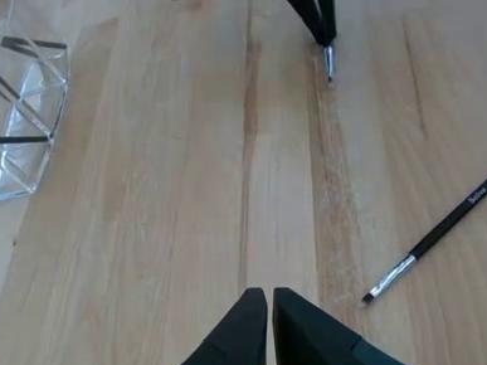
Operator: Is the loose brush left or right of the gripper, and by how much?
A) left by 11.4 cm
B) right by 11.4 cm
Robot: B
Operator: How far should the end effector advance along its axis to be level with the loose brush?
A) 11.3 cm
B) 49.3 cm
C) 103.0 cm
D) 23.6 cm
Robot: A
